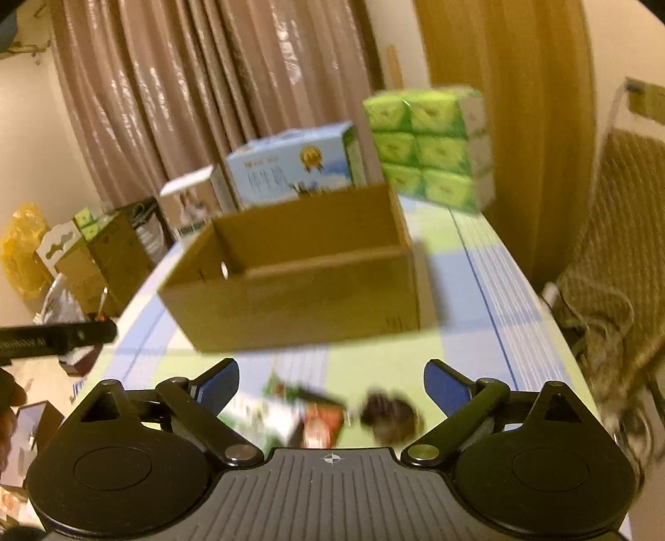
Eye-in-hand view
From this vantage point, how far off is the point at <107, 111>? No need to be exact.
1.3 metres
Identify whichever of the point at <107, 132> and the point at <305, 291> lies farther from the camera.
The point at <107, 132>
How far is the point at <283, 263> from me, looking through this camera? No need to be exact.
0.6 metres
At what distance from the camera does the point at <349, 86> appear? No need to be exact.
1.2 metres
